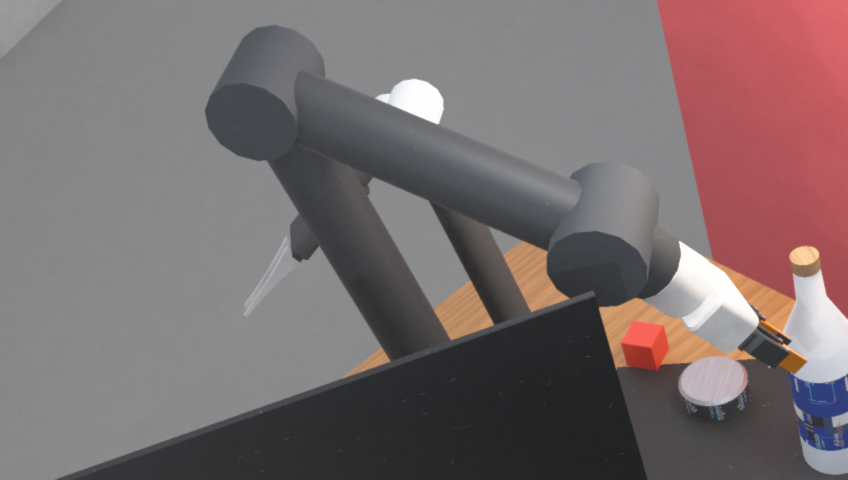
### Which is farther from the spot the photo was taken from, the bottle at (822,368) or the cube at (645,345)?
The cube.

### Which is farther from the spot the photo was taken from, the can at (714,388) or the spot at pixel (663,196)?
The spot at pixel (663,196).

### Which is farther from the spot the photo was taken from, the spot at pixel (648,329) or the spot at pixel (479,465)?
The spot at pixel (648,329).

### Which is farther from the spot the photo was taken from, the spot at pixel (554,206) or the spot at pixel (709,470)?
The spot at pixel (709,470).

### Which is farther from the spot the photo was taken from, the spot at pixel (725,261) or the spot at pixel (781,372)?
The spot at pixel (725,261).

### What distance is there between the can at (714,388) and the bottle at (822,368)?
23 centimetres.

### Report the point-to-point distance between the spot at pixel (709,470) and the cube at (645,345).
20 centimetres.

